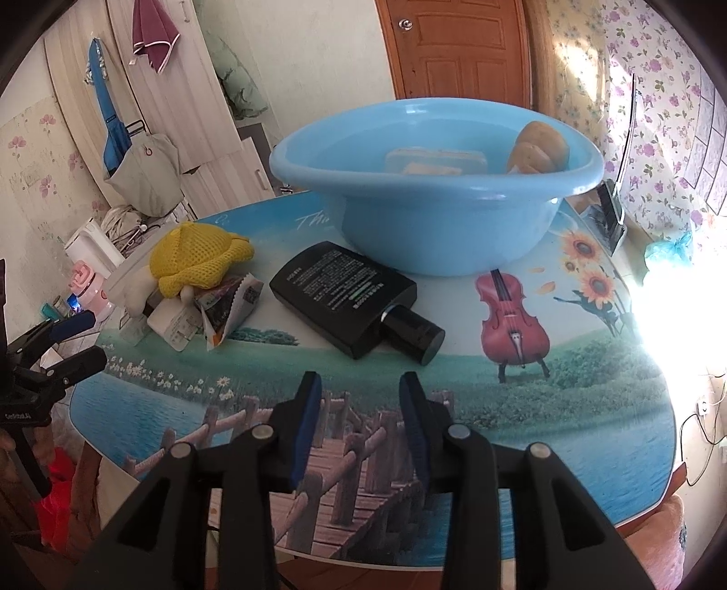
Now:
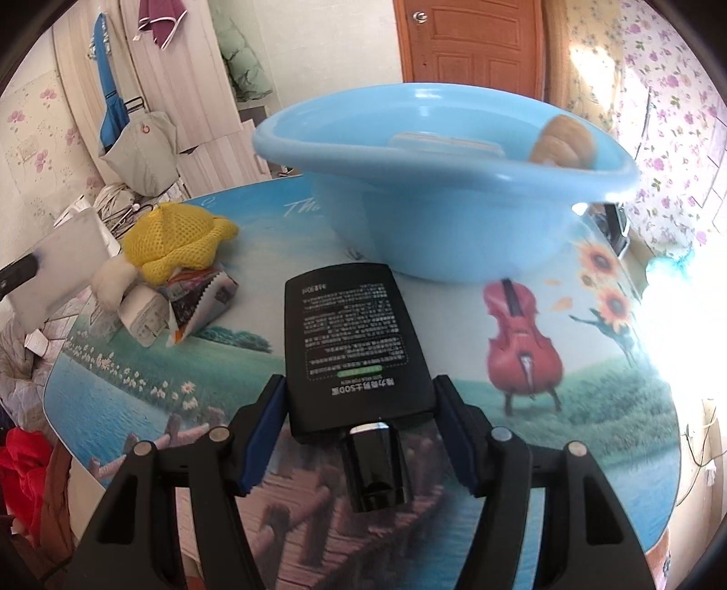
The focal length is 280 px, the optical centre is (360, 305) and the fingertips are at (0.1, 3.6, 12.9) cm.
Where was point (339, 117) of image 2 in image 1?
[340, 138]
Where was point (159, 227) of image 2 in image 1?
[176, 246]
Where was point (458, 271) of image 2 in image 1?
[452, 267]
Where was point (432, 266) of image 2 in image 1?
[429, 264]
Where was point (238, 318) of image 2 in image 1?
[264, 317]
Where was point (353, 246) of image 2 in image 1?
[362, 251]
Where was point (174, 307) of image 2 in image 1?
[208, 314]
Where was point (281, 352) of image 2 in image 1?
[307, 344]
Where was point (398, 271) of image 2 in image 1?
[402, 270]
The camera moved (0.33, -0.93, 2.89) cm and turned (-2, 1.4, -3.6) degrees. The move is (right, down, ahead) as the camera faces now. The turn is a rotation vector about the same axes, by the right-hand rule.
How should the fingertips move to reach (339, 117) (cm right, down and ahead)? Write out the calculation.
Match in image 1: (340, 138)
Lens distortion: too large to triangulate
Depth ≈ 21.1 cm
Right of the camera ≈ -1.9 cm
Down from the camera ≈ -17.1 cm
From the fingertips = (right, down, depth) − fingertips = (-1.9, -17.1, 21.1) − (0.1, 3.6, 12.9) = (-2.0, -20.7, 8.2) cm
Would the fingertips close on that exact spot? no
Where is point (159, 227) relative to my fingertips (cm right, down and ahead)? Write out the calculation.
Match in image 1: (176, 246)
Lens distortion: too large to triangulate
Depth ≈ 15.9 cm
Right of the camera ≈ -14.6 cm
Down from the camera ≈ -5.7 cm
From the fingertips = (right, down, depth) − fingertips = (-14.6, -5.7, 15.9) − (0.1, 3.6, 12.9) = (-14.7, -9.3, 3.0) cm
Would the fingertips close on that exact spot? no
